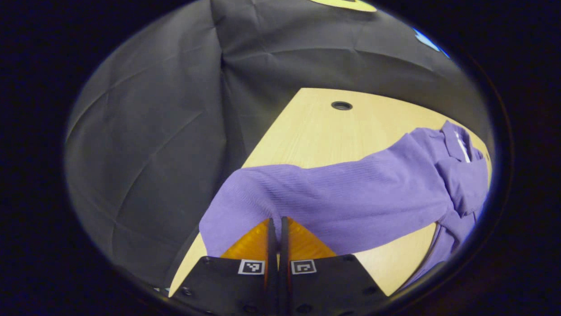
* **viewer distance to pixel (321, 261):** 5.9 cm
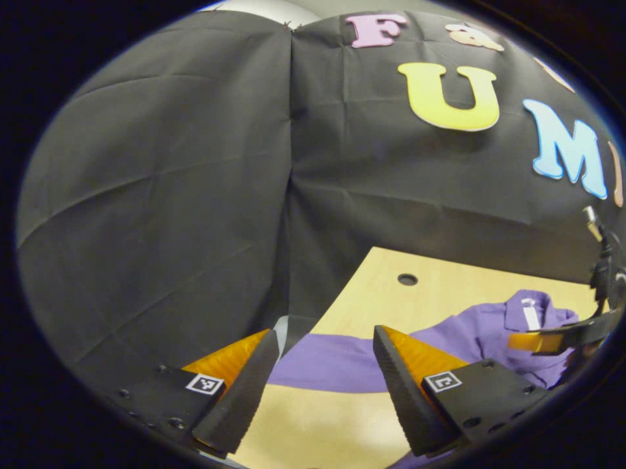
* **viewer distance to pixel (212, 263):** 66.1 cm
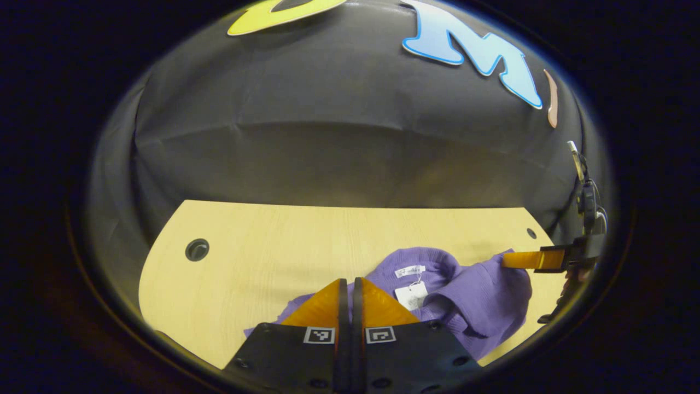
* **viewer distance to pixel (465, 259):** 28.3 cm
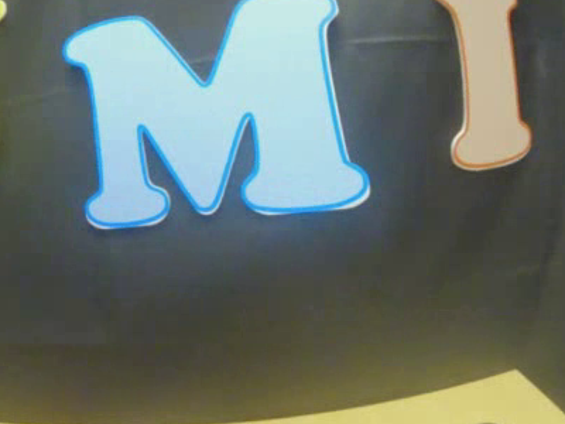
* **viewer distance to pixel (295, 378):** 63.3 cm
